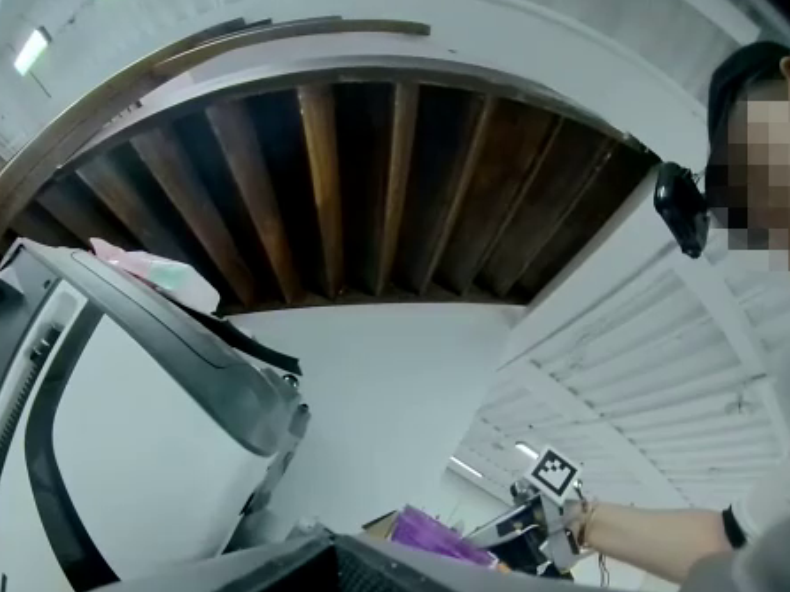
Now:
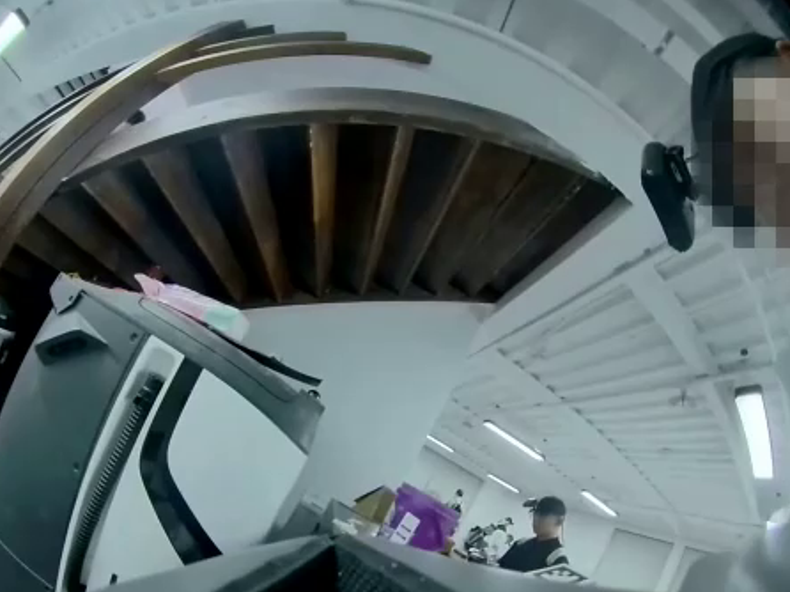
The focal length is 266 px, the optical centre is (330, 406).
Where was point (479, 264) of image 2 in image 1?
[506, 257]
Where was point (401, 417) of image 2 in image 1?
[421, 431]
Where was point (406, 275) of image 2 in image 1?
[425, 272]
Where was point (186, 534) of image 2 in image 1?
[72, 540]
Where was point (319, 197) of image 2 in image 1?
[319, 176]
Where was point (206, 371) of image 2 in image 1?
[107, 317]
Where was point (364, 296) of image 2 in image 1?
[380, 298]
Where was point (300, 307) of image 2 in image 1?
[311, 310]
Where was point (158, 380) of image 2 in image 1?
[56, 329]
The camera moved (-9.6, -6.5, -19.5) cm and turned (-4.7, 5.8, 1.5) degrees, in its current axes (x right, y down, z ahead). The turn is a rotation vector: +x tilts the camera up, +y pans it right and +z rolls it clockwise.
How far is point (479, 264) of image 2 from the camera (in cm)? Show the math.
Match in image 1: (506, 257)
Lens distortion: too large to triangulate
Depth ≈ 144.9 cm
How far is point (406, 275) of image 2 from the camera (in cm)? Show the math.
Match in image 1: (425, 272)
Lens distortion: too large to triangulate
Depth ≈ 151.5 cm
